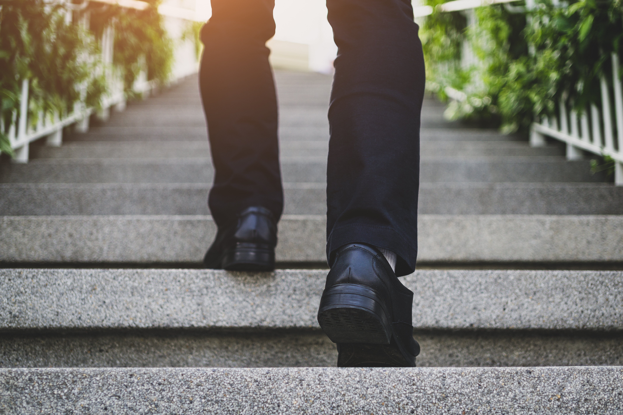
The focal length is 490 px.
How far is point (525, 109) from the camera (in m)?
1.800
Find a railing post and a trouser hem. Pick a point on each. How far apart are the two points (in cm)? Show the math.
Railing post: pixel (22, 125), depth ≈ 149.8 cm
Trouser hem: pixel (375, 241), depth ≈ 59.1 cm
Gap in the image plane ≈ 99.9 cm
Depth gap = 149.8 - 59.1 = 90.7 cm
Straight-line distance = √(gap in the image plane² + depth gap²) = √(99.9² + 90.7²) = 134.9 cm
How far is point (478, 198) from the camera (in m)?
1.222
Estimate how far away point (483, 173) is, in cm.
146.7
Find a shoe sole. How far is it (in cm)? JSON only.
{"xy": [360, 328], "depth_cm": 58.2}
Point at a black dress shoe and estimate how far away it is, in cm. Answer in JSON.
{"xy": [367, 310], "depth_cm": 56.1}
